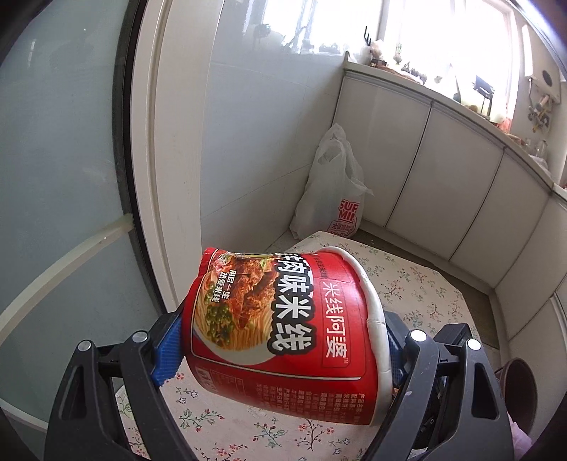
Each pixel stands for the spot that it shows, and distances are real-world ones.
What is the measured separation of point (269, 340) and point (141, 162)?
152mm

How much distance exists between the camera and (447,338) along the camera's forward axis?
14.1 centimetres

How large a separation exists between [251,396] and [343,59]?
3.343ft

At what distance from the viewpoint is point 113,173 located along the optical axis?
0.429ft

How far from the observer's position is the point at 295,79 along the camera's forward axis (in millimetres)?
467

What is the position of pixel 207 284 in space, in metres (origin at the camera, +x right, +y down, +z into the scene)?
(-0.032, 0.022, 0.091)

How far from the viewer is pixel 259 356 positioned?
0.072 metres

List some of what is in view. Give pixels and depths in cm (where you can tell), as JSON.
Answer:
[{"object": "white plastic bag", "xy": [333, 191], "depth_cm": 79.6}, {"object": "brown round pot", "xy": [521, 390]}, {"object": "red instant-noodle cup", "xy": [284, 319], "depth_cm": 7.8}]

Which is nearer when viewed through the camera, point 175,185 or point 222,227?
point 175,185

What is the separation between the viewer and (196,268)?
0.270 m

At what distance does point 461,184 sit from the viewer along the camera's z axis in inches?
27.05

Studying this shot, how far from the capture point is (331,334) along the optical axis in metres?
0.073

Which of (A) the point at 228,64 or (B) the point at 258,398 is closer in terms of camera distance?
(B) the point at 258,398

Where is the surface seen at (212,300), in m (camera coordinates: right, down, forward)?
(-0.028, 0.027, 0.086)

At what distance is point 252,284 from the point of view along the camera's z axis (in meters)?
0.090

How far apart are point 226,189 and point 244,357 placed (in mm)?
421

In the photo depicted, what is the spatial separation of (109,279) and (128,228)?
5.5 cm
